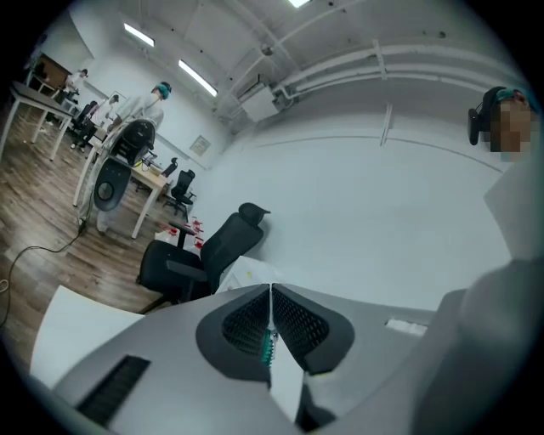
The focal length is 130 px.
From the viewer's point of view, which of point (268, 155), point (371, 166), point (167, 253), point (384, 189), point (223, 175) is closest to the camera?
point (384, 189)

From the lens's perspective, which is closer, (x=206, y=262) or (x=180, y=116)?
(x=206, y=262)

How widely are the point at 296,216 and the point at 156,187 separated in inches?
64.32

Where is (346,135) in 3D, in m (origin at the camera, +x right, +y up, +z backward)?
(0.755, 0.837, -1.048)

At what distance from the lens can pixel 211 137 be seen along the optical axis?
12.536ft

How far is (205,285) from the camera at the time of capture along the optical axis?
2.880ft

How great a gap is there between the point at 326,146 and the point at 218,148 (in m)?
4.260

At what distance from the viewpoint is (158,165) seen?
3.096m

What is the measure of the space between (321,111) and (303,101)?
82.2cm

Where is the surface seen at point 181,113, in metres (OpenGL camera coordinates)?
(-2.814, 3.365, -2.922)

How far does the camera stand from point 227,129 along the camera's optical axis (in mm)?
3985

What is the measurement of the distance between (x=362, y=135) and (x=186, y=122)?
4.804 metres

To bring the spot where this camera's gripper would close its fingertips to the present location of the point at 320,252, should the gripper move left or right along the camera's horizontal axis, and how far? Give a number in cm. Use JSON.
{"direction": "right", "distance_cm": 30.3}

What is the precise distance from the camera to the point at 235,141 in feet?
12.719

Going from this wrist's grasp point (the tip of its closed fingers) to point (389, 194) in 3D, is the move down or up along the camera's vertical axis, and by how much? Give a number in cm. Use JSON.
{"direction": "up", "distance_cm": 21.1}

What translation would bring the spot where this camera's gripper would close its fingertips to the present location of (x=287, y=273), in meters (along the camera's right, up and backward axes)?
(0.109, -0.312, -0.727)

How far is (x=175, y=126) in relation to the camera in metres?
3.019

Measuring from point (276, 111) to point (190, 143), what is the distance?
3.176 meters

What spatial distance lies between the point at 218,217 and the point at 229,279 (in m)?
1.395

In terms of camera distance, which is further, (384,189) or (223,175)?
(223,175)

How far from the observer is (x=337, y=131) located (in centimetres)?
115.9

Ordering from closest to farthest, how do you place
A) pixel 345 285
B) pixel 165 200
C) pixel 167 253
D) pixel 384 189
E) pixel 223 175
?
pixel 345 285, pixel 384 189, pixel 167 253, pixel 223 175, pixel 165 200

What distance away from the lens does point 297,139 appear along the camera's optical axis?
5.110ft

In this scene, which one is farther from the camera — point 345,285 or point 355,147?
point 355,147

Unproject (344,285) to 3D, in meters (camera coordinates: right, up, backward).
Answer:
(0.400, -0.355, -0.600)

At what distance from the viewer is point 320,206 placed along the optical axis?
920 millimetres

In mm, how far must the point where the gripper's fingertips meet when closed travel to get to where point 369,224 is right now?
789
